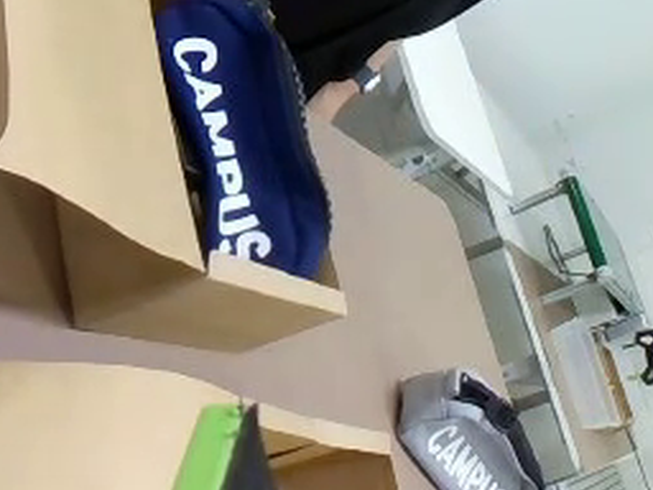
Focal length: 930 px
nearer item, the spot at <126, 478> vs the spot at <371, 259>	the spot at <126, 478>
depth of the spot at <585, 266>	257.2 centimetres
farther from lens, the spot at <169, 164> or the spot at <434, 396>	the spot at <434, 396>
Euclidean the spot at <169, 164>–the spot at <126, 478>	17.1 centimetres
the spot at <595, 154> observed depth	382.0 centimetres
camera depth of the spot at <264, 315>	56.1 centimetres
